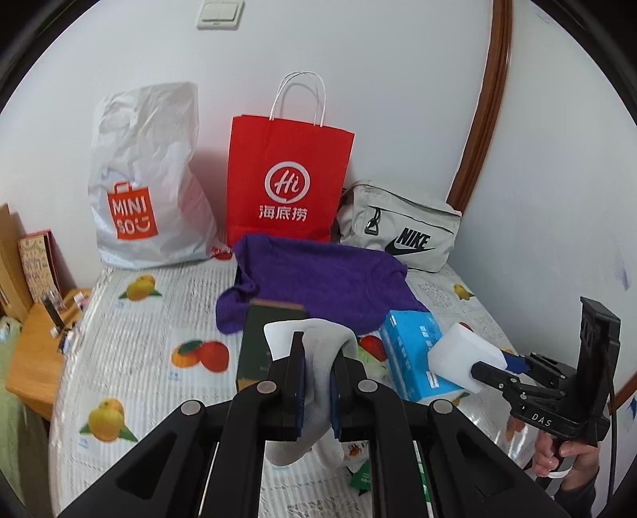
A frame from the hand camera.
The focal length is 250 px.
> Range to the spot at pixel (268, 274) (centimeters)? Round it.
45 centimeters or so.
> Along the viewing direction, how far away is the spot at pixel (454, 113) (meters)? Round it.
Estimated at 0.54 meters.
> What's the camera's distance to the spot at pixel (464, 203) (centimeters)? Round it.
I'd estimate 71 centimeters.
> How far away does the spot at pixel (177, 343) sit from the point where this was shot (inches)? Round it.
Maybe 12 inches.
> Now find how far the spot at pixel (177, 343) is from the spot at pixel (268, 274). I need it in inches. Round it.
8 inches or so.
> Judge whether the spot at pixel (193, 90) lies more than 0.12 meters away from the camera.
Yes.
